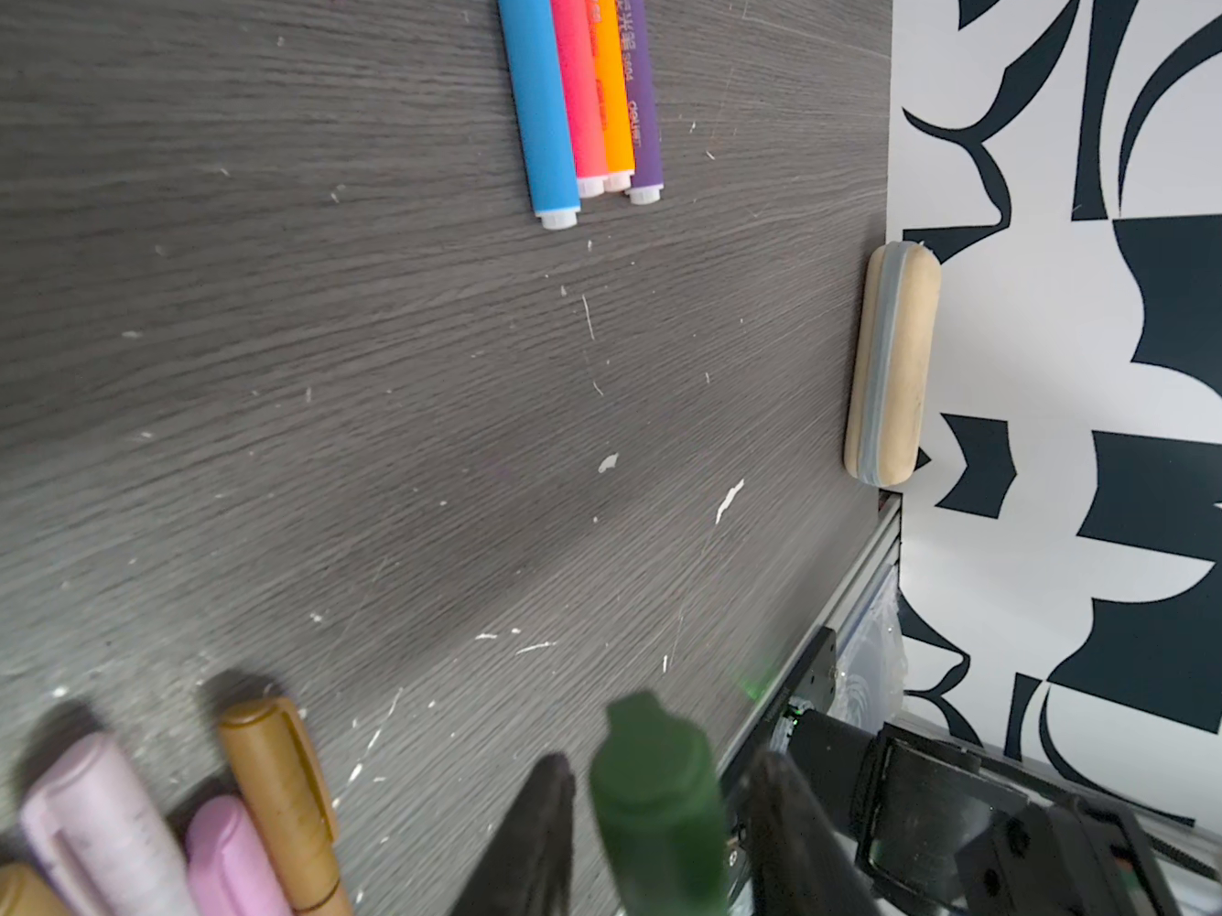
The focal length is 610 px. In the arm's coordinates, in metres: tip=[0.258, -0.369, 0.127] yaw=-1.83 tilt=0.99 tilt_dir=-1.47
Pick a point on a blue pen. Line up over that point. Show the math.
Blue pen: at (528, 59)
Spot straight below the gripper: (288, 608)
Gap right in the picture ≈ 0.075 m
Gap up in the picture ≈ 0.142 m
Picture right, in the arm's axes = (cos(yaw), sin(yaw)) = (cos(-1.83), sin(-1.83)) = (-0.256, -0.967)
Picture up, in the arm's axes = (-sin(yaw), cos(yaw)) = (0.967, -0.256)
Move = gap right · picture right + gap up · picture up = 0.075 · (-0.256, -0.967) + 0.142 · (0.967, -0.256) = (0.118, -0.109) m
Goal = tip + move = (0.258, -0.369) + (0.118, -0.109) = (0.376, -0.478) m
Length of the move = √(0.118² + (-0.109)²) = 0.161 m
Lined up before the move (within 0.02 m)? 0.161 ≥ 0.02, so no
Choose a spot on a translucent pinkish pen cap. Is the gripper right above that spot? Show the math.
Translucent pinkish pen cap: at (235, 887)
Spot straight below the gripper: (288, 608)
Gap right in the picture ≈ -0.022 m
Gap up in the picture ≈ -0.054 m
Picture right, in the arm's axes = (cos(yaw), sin(yaw)) = (cos(-1.83), sin(-1.83)) = (-0.256, -0.967)
Picture up, in the arm's axes = (-sin(yaw), cos(yaw)) = (0.967, -0.256)
Move = gap right · picture right + gap up · picture up = -0.022 · (-0.256, -0.967) + (-0.054) · (0.967, -0.256) = (-0.047, 0.035) m
Goal = tip + move = (0.258, -0.369) + (-0.047, 0.035) = (0.211, -0.334) m
Length of the move = √((-0.047)² + 0.035²) = 0.059 m
Lined up (within 0.02 m)? 0.059 ≥ 0.02, so no
